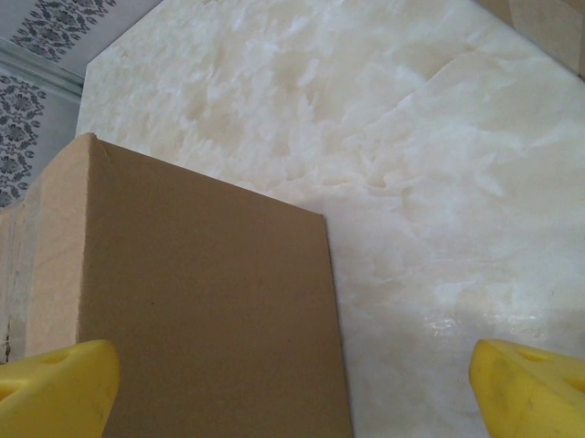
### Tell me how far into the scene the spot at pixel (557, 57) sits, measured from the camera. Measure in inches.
Approx. 7.2 in

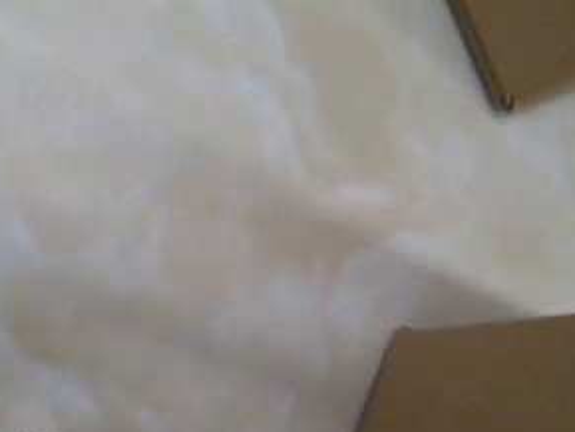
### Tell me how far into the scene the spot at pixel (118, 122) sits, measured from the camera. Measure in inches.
Approx. 6.9 in

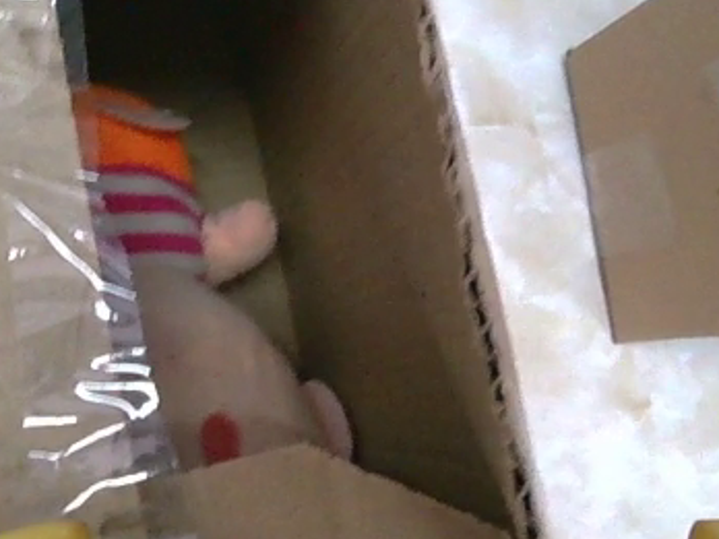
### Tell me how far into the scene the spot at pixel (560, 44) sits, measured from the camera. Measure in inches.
Approx. 14.4 in

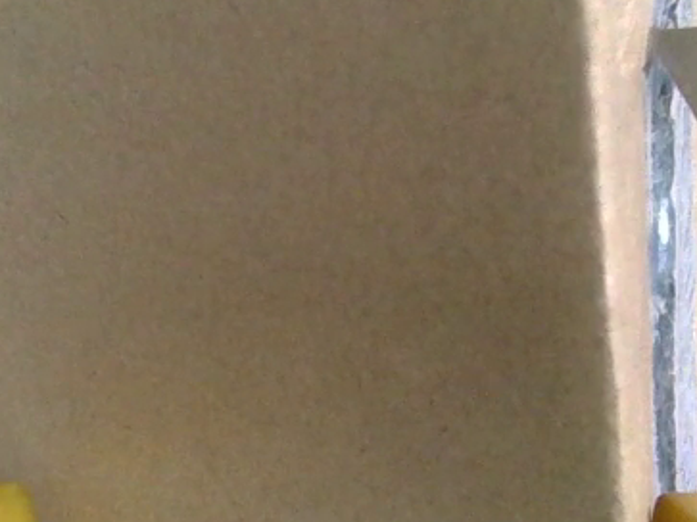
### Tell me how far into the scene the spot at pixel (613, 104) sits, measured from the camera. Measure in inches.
Approx. 2.4 in

